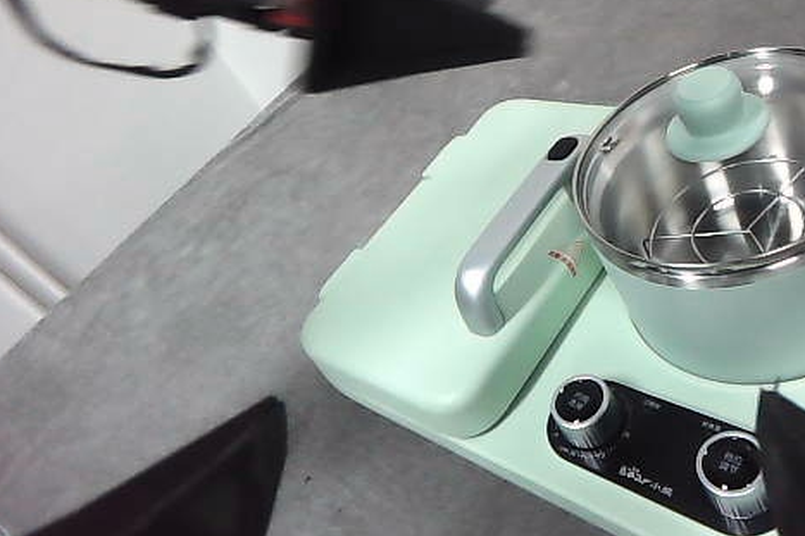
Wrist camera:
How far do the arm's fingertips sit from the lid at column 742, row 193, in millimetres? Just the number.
330
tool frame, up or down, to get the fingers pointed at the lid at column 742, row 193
down
